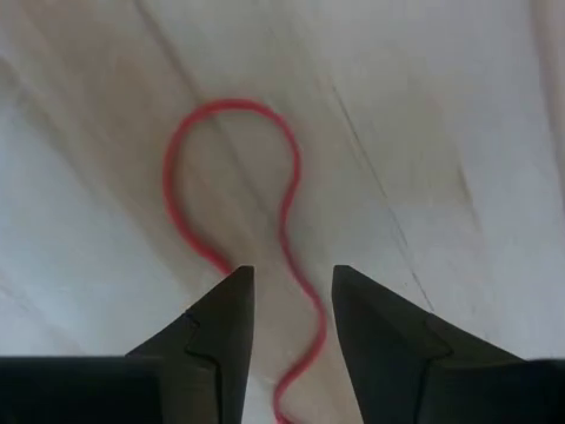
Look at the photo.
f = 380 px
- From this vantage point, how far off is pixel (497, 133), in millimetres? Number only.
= 108
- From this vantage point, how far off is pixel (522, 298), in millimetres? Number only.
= 132
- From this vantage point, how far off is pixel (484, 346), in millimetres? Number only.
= 65
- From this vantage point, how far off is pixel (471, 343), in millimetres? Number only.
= 66
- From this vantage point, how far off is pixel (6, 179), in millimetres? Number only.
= 100
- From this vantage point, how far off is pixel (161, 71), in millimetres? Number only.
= 93
